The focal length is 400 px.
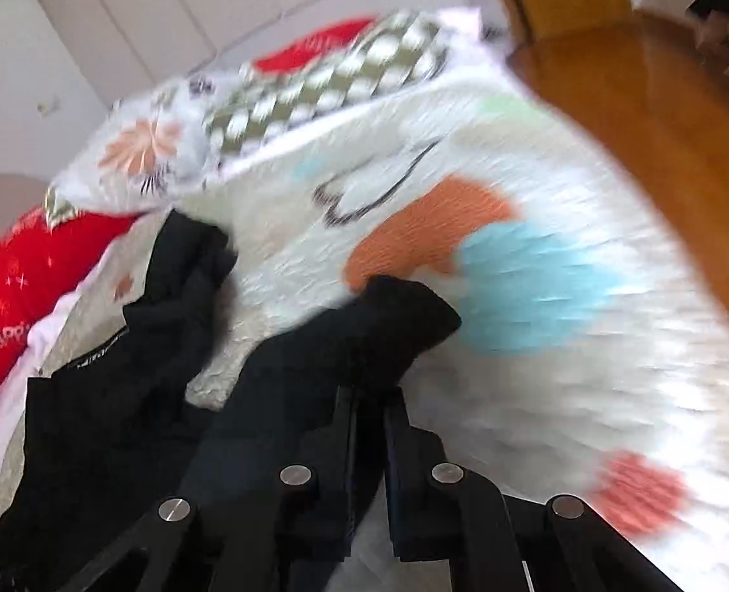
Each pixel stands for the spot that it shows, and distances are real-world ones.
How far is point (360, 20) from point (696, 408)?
4.154ft

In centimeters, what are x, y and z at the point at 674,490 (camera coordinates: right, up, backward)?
(12.1, -7.6, -10.4)

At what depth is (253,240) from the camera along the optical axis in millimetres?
380

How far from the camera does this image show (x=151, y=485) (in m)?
0.201

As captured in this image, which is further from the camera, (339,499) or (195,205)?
(195,205)

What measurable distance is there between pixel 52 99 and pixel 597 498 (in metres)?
2.644

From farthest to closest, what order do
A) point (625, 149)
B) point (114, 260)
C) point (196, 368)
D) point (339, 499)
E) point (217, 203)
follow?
point (625, 149) > point (114, 260) > point (217, 203) > point (196, 368) > point (339, 499)

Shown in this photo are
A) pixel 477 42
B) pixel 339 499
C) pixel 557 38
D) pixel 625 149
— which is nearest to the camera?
pixel 339 499

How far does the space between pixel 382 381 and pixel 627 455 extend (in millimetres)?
104

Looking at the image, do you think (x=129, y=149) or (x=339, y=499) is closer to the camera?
(x=339, y=499)

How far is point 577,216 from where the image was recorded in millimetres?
215

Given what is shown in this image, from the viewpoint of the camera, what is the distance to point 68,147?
1656mm

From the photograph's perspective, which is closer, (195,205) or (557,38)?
(195,205)

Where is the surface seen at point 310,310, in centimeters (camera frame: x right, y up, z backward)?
(-3.3, -0.9, -24.6)

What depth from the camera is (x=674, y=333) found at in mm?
150

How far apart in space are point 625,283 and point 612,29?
2750 millimetres

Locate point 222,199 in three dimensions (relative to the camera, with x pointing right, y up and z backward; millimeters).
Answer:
(-197, 134, -513)

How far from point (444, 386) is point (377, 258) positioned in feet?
0.331

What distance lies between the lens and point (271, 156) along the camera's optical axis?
560 millimetres

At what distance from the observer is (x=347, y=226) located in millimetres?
303

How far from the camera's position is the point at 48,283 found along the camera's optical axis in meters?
0.637

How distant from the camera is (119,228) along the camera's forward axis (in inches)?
27.71
